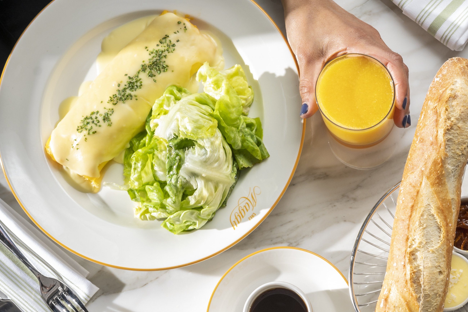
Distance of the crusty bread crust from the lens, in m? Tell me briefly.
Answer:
0.400 metres or so.
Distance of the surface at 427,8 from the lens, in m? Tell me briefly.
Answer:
0.486 metres or so.
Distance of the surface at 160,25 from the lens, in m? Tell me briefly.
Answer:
0.534 metres or so.
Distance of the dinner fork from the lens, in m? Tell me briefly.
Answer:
0.506 metres or so.
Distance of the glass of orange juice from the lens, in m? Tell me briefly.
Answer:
0.444 metres or so.
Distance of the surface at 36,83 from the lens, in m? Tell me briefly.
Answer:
0.531 metres or so.
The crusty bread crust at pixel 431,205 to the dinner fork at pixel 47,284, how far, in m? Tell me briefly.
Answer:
0.369 metres or so.
